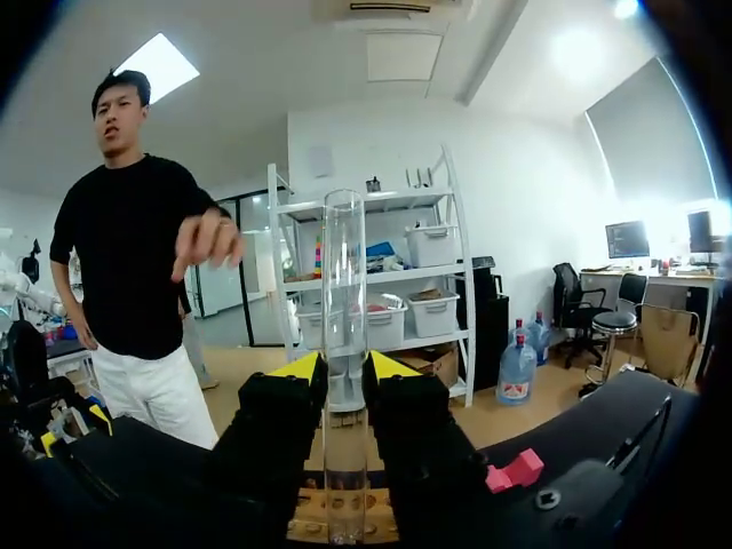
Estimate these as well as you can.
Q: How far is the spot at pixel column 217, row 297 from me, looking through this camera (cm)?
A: Around 348.3 centimetres.
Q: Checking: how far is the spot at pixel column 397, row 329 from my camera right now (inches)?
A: I'd say 49.4 inches.
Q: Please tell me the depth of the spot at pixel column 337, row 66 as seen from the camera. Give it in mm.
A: About 1395 millimetres.
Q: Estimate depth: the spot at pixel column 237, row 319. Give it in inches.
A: I'd say 135.3 inches.
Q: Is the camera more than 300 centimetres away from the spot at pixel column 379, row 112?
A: No
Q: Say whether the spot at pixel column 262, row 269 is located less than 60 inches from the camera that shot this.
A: No
